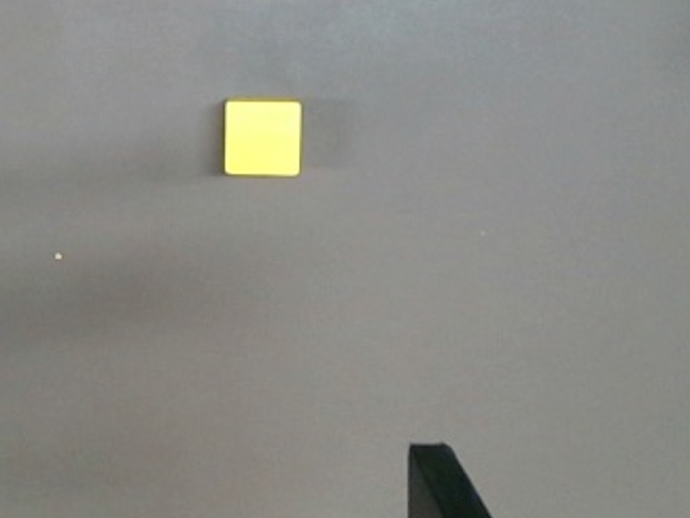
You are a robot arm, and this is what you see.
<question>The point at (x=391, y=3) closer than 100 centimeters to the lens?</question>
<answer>yep</answer>
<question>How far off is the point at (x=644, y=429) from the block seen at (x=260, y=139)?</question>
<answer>~37.6 centimeters</answer>
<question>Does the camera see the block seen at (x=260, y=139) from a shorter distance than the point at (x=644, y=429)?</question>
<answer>yep</answer>
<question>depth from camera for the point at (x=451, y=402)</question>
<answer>~66.0 centimeters</answer>
